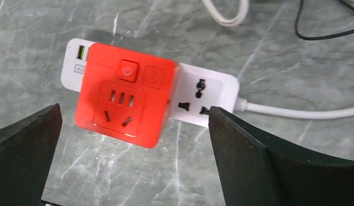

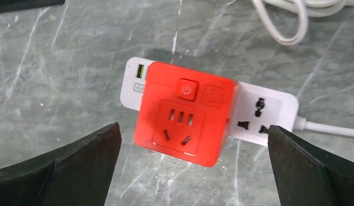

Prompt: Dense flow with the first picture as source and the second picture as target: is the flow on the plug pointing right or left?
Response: right

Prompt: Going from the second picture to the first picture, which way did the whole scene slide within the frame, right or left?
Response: left

